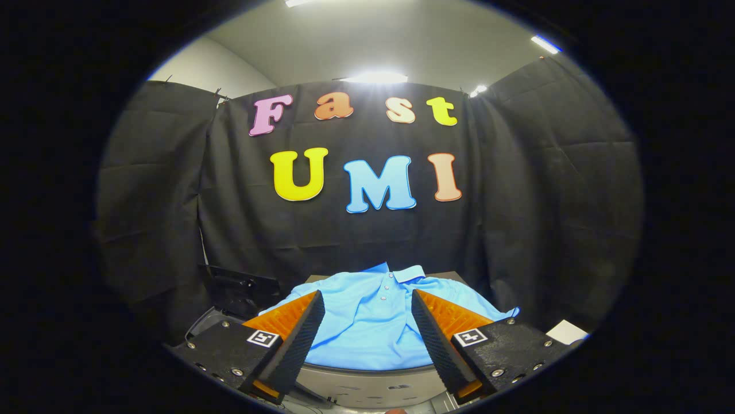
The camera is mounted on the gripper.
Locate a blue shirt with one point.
(367, 333)
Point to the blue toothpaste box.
I don't see any blue toothpaste box in this image.
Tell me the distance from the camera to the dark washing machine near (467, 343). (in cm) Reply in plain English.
I don't see a dark washing machine.
